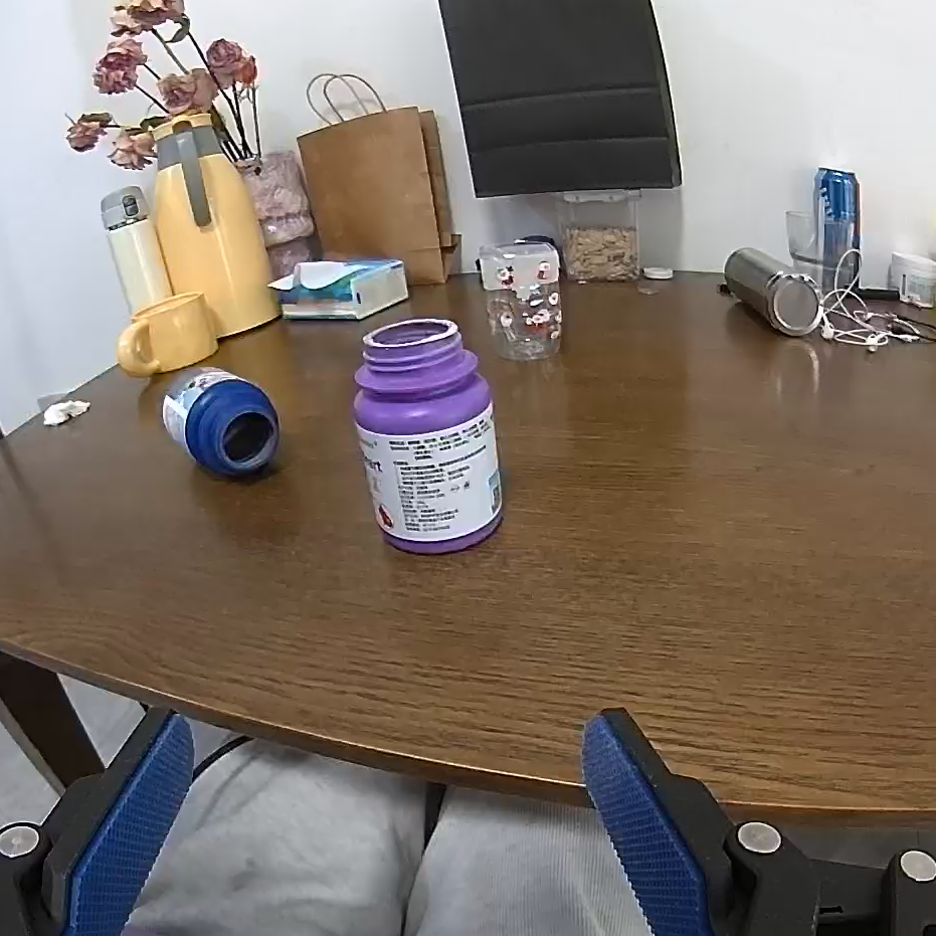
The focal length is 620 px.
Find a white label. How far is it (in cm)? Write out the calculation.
Position in the image: (433, 488)
Edges: (370, 489), (497, 467)
Apparent size = √((497 − 370)² + (489 − 467)²) = 129 px
Physical size ≈ 5.9 cm
Depth = focal length × physical size / apparent size = 620 × 5.9 / 129 = 28.4 cm
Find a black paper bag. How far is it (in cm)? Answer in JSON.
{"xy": [556, 52], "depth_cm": 52.6}
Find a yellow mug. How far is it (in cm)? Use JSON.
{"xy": [171, 334], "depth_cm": 66.0}
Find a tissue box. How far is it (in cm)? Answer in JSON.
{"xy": [322, 289], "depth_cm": 67.2}
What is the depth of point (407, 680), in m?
0.233
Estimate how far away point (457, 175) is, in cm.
77.5
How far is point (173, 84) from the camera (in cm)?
62.0
